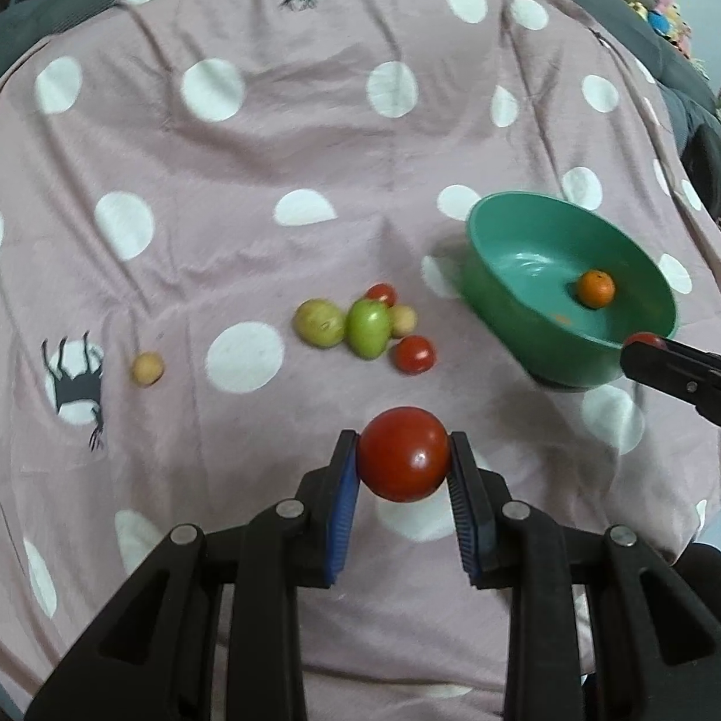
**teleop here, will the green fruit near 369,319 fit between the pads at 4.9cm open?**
yep

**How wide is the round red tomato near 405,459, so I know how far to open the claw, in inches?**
approx. 1in

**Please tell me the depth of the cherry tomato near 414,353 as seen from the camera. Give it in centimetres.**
approx. 26cm

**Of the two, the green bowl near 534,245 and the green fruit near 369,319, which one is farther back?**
the green bowl

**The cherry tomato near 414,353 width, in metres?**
approx. 0.03m

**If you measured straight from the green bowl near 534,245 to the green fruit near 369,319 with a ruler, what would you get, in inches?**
approx. 9in

